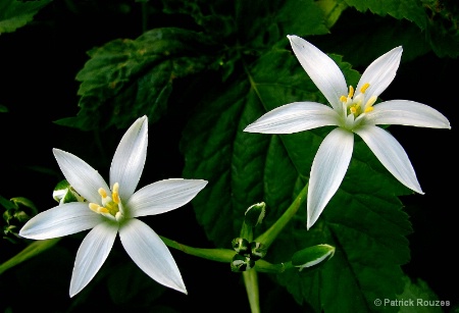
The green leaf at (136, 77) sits 19 centimeters from the camera.
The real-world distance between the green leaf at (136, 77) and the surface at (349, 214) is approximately 6 centimeters.
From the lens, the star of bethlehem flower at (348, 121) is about 18 centimeters away.
